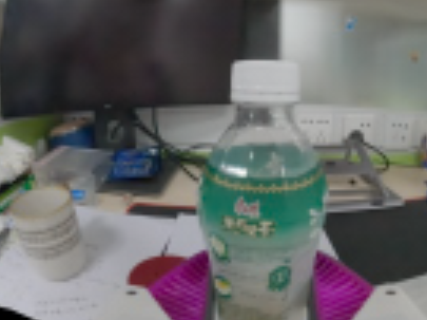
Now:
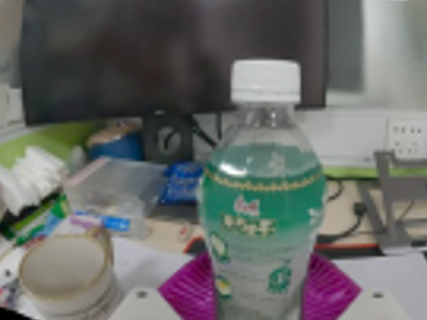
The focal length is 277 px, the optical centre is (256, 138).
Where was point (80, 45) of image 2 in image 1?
[49, 52]
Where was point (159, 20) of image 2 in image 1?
[110, 33]
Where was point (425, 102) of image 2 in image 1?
[334, 98]
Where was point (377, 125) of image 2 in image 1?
hidden
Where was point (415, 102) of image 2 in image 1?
[325, 98]
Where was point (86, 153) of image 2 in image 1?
[48, 143]
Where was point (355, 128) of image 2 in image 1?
hidden
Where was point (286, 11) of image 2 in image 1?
[209, 25]
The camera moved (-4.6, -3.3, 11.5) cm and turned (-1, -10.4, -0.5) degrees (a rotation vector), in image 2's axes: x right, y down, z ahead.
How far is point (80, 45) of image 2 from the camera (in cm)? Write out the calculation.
Same point in image 1: (49, 52)
Lens distortion: too large to triangulate
Estimated depth ~ 36.7 cm
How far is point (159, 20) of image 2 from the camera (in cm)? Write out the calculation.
Same point in image 1: (110, 33)
Lens distortion: too large to triangulate
Estimated depth ~ 38.5 cm
